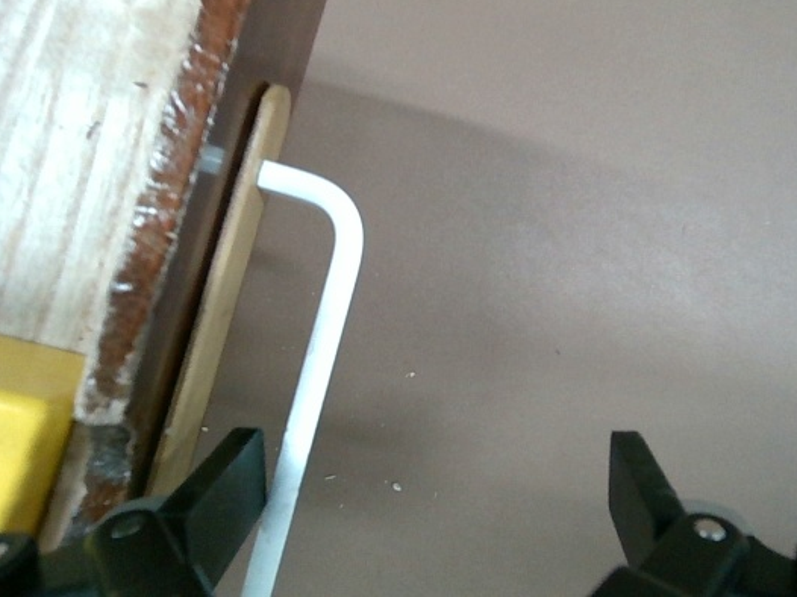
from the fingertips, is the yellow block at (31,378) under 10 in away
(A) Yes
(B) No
A
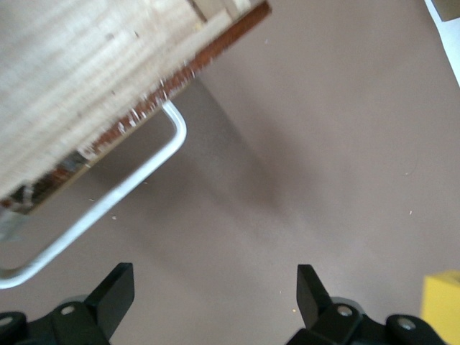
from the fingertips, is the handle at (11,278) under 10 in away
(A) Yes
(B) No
A
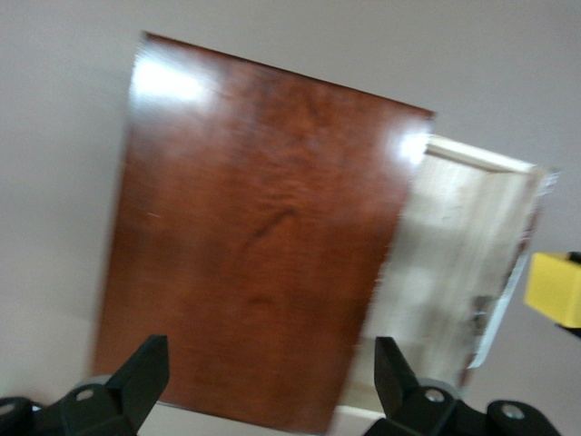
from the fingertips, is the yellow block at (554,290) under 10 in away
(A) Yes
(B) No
A
